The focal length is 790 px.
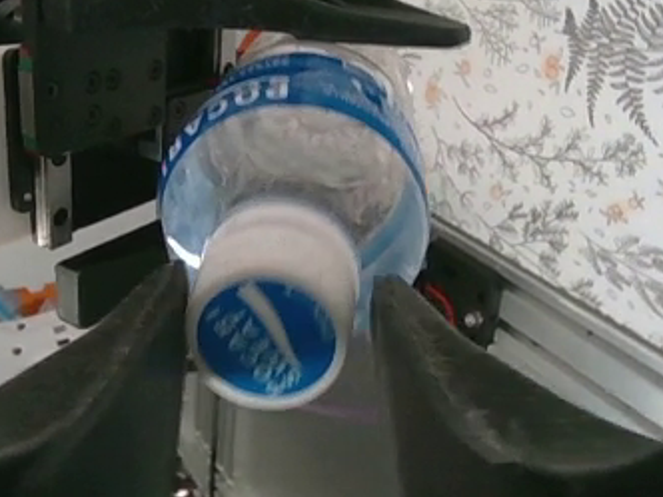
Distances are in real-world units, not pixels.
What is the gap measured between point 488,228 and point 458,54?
0.124m

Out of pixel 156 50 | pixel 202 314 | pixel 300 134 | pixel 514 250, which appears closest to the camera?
pixel 202 314

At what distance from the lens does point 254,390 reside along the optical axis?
5.39 inches

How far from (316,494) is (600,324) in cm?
45.8

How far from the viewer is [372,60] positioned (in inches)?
8.74

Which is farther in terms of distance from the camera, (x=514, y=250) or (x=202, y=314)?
(x=514, y=250)

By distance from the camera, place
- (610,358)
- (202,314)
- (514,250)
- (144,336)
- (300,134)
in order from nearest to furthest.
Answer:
(144,336) < (202,314) < (300,134) < (610,358) < (514,250)

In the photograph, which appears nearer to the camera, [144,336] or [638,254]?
[144,336]

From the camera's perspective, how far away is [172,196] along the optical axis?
0.569 feet

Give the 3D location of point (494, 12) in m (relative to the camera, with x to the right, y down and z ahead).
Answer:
(0.107, -0.156, 0.513)

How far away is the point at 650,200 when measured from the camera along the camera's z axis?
0.438 metres

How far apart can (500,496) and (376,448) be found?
2.267 ft

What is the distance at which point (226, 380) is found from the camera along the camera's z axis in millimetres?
136

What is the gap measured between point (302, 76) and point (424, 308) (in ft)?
0.252

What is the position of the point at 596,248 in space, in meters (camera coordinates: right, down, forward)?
(0.156, -0.001, 0.476)

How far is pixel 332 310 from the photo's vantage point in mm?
132

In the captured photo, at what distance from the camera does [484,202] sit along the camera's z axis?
55.3 cm

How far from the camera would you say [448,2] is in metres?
0.549

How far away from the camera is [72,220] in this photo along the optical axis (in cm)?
24.3

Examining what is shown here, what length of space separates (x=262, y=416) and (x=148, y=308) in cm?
84.4

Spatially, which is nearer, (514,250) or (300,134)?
(300,134)

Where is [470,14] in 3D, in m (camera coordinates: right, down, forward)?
(0.095, -0.160, 0.531)

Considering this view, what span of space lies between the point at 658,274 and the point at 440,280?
175mm
